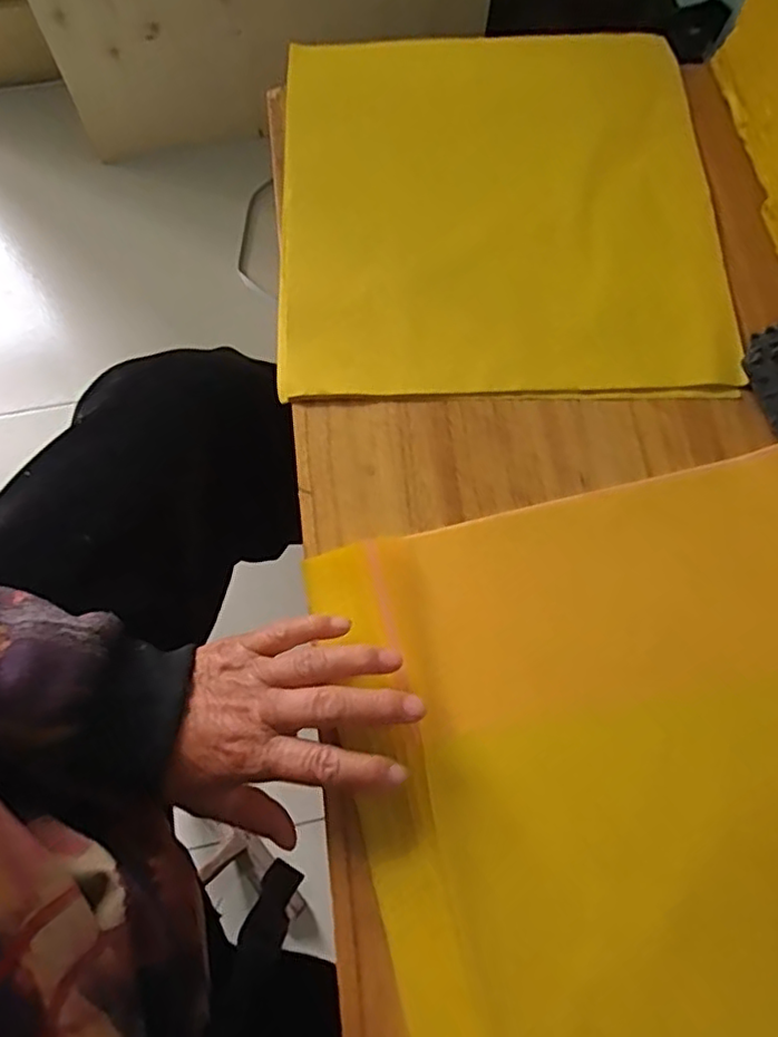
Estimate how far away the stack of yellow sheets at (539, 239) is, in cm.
46.0
